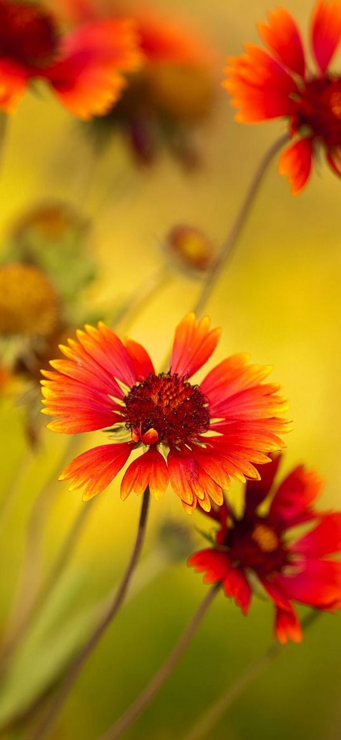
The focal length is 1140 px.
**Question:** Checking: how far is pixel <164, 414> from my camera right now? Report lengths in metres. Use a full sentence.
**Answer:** The z-distance from the camera to pixel <164, 414> is 0.29 metres.

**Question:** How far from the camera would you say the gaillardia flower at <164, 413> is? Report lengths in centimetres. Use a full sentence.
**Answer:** Along the camera's viewing axis, the gaillardia flower at <164, 413> is 29 centimetres out.

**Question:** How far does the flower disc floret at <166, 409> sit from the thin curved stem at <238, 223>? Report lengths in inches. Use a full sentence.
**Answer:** The flower disc floret at <166, 409> lies at a distance from the thin curved stem at <238, 223> of about 3 inches.

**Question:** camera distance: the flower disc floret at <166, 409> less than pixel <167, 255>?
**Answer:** Yes.

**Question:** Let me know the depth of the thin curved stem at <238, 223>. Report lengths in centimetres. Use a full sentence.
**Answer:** Looking through the camera, the thin curved stem at <238, 223> is about 33 centimetres away.

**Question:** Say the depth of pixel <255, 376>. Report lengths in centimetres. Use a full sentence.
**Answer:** In camera coordinates, pixel <255, 376> has a depth of 30 centimetres.

